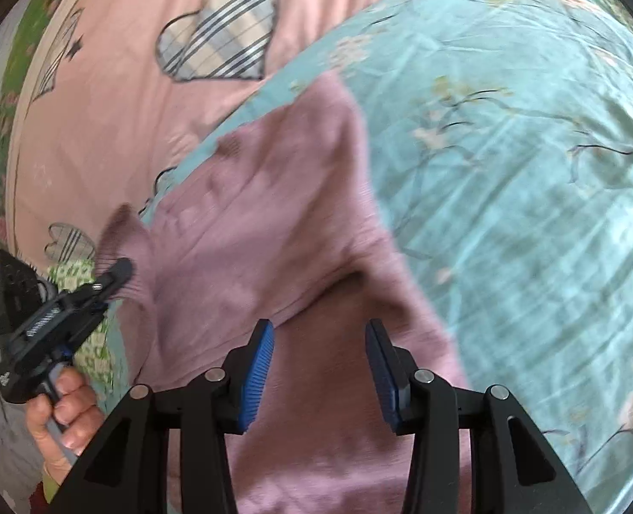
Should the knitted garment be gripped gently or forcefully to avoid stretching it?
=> Gently
The pink knitted sweater seen at [269, 215] — depth?
=> 10 inches from the camera.
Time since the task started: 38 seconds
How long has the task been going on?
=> 38 seconds
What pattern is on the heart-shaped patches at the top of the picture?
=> Plaid checks
Which is farther away in this picture, the point at [207, 411] or the teal floral sheet seen at [513, 155]?
=> The teal floral sheet seen at [513, 155], it's more distant.
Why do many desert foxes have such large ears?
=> Large ears help them give off body heat and hear prey moving.
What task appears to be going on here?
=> Handling or folding clothing
